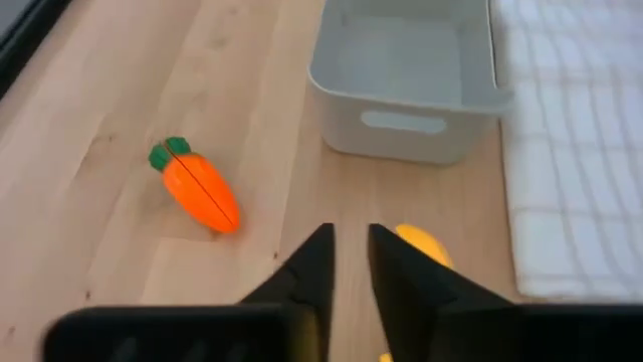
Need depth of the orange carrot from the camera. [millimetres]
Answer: ~236 millimeters
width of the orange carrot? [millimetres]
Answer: ~36 millimeters
